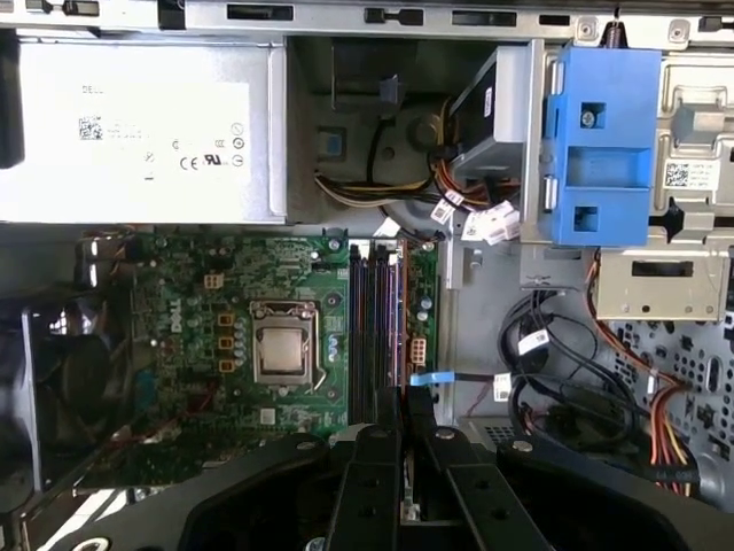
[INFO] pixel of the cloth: Not in frame.
[INFO] the processor socket depth estimate (inches): 13.9
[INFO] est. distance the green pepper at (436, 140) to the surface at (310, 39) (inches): Not in view.
[INFO] blue drive bracket (x, y): (599, 145)
